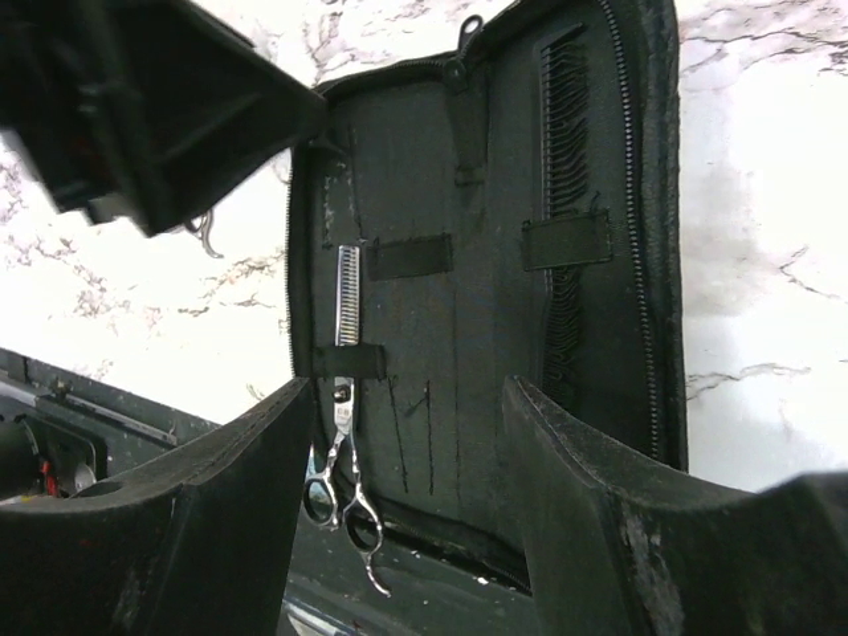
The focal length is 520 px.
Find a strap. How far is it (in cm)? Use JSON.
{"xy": [416, 257], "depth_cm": 23.4}
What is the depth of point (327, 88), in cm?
24.1
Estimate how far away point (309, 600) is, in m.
0.30
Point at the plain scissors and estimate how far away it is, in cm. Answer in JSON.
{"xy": [361, 509], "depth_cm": 25.6}
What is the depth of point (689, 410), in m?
0.19
